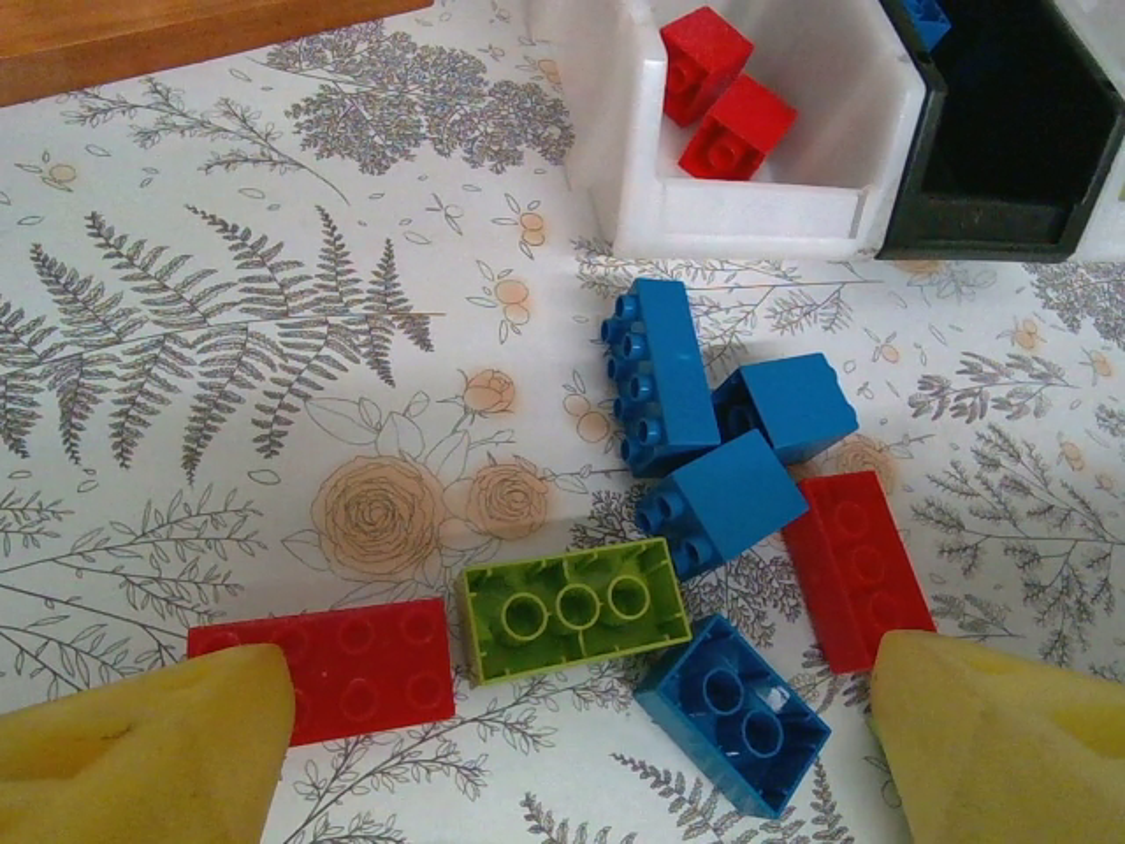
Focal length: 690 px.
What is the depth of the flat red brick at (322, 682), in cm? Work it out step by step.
Actual size ≈ 3.1 cm
Edge pixels: (314, 612), (330, 739)
Apparent size = √((330 − 314)² + (739 − 612)²) = 128 px
Depth = focal length × actual size ÷ apparent size = 690 × 3.1 ÷ 128 = 16.7 cm
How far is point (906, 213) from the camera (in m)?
0.282
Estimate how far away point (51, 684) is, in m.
0.171
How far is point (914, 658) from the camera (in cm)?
8.2
